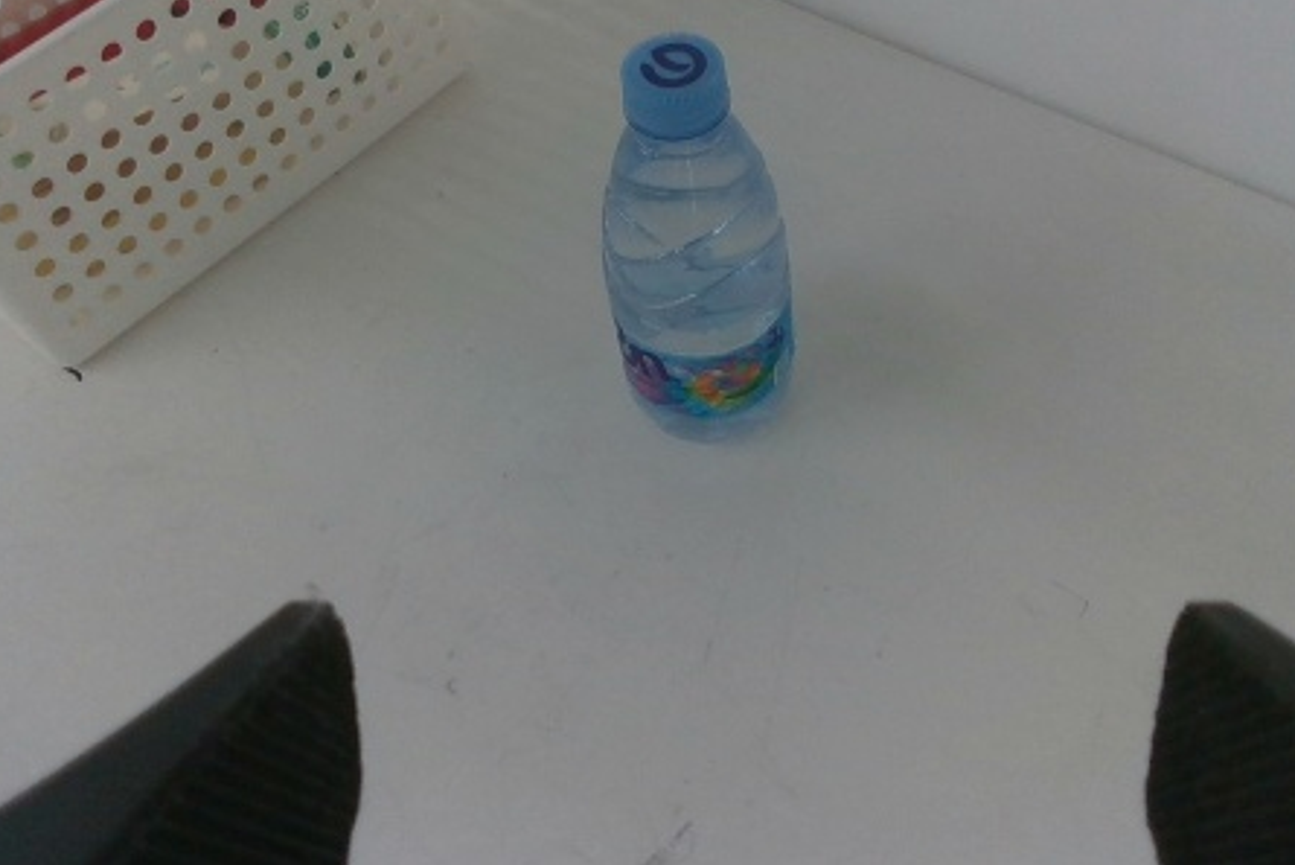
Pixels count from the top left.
the dustbin at [193, 149] → the bottle at [702, 251] length: 23 cm
the bottle span across: 6 cm
the dustbin distance from viewpoint: 53 cm
